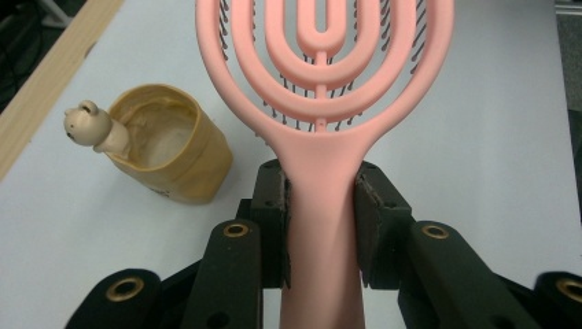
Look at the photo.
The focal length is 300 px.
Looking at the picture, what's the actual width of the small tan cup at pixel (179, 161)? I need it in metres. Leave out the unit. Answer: 0.068
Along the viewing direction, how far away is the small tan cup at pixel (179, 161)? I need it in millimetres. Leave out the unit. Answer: 192
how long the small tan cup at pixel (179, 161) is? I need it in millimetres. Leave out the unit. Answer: 96
